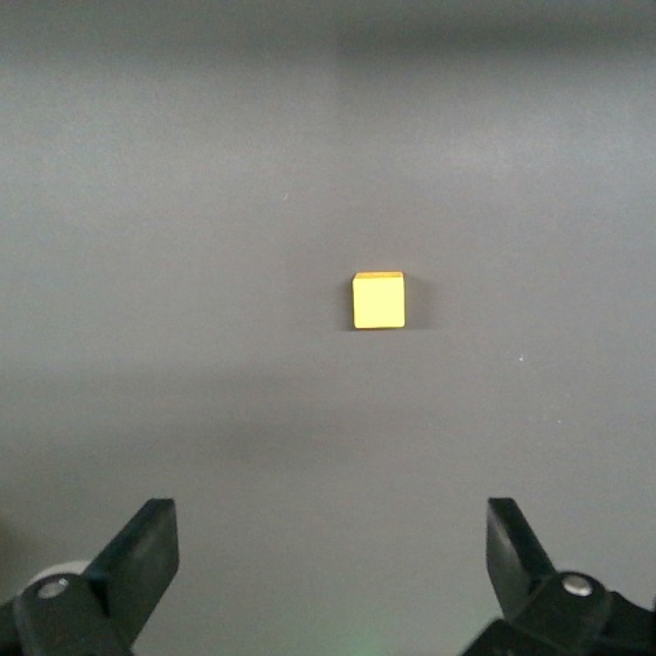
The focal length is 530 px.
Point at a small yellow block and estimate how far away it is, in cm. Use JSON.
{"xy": [377, 290], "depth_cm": 52.2}
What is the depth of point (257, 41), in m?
0.530
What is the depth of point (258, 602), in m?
0.668
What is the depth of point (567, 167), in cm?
53.7
